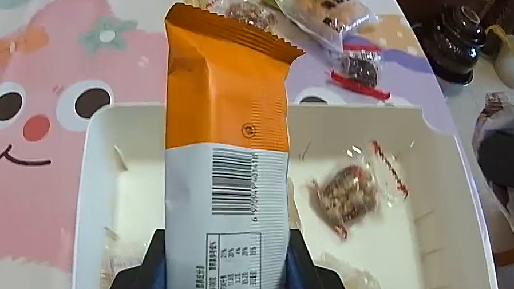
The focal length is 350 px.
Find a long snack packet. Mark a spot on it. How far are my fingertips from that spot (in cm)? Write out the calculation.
Where the fingertips would meet: pixel (221, 243), depth ≈ 13.1 cm
Long snack packet: pixel (228, 233), depth ≈ 9.7 cm
Forward = object depth − fingertip depth = 9.7 − 13.1 = -3.4 cm
Right of the fingertips ≈ 0.2 cm
Down from the fingertips ≈ -1.2 cm
Straight-line distance = √(forward² + right² + down²) = √((-3.4)² + 0.2² + (-1.2)²) = 3.6 cm
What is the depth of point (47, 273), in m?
0.285
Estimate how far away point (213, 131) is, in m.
0.101
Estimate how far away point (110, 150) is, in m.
0.299
